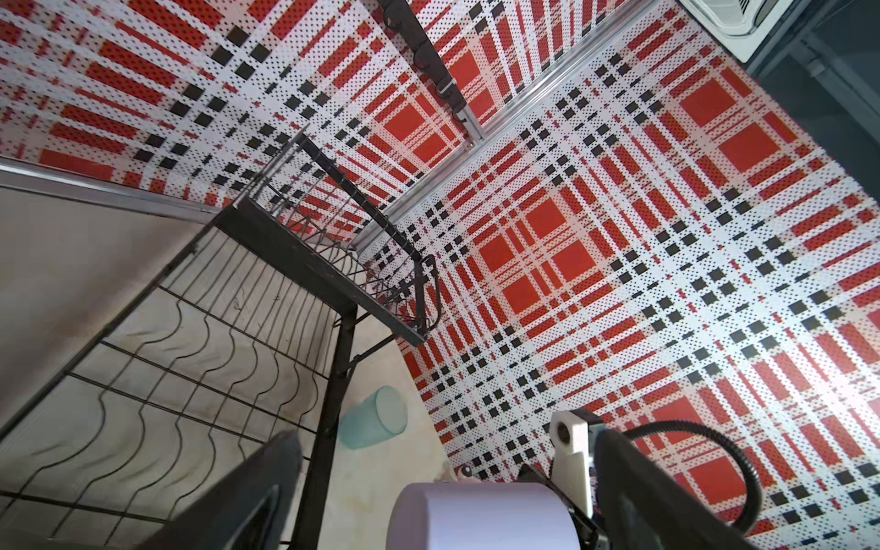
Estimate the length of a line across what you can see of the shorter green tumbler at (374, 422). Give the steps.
Physical size ≈ 6.9 cm
Opposite edges: (360, 403), (386, 439)
Apparent size = √((386 - 360)² + (439 - 403)²) = 44 px
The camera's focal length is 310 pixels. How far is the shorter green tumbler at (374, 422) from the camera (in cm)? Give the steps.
Distance from the camera = focal length × physical size / apparent size = 310 × 6.9 / 44 = 48.6 cm
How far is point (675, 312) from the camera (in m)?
0.63
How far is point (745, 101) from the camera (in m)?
0.60
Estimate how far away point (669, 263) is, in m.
0.64
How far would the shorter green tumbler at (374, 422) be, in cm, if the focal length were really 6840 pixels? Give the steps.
Distance from the camera = focal length × physical size / apparent size = 6840 × 6.9 / 44 = 1072.6 cm
